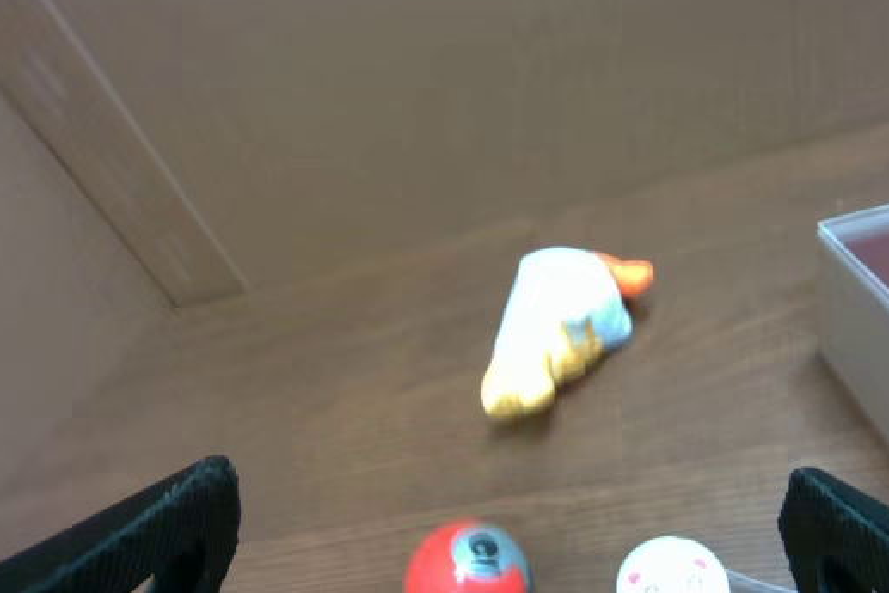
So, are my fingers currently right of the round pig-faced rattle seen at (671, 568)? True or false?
False.

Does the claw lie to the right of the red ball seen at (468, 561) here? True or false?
True.

